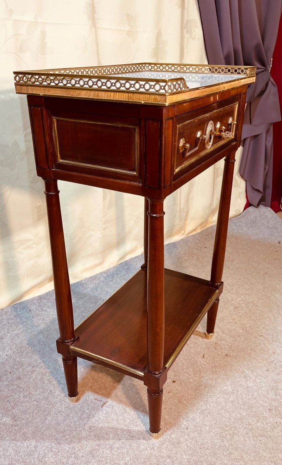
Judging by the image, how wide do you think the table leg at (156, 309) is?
0.03 meters
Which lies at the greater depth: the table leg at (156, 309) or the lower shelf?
the lower shelf
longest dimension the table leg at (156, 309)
0.48 meters
